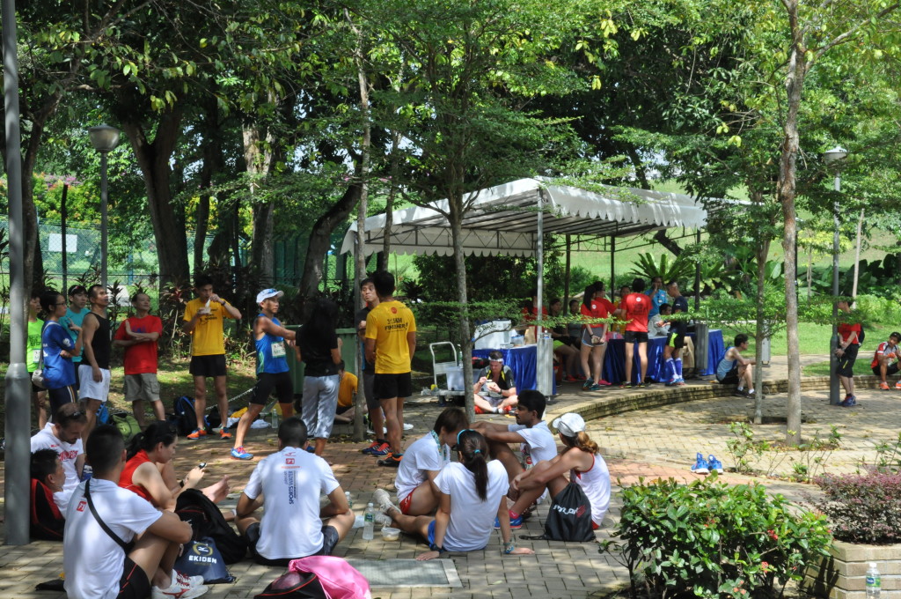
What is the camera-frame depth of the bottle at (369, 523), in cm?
881.0
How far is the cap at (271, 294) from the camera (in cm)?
1311.5
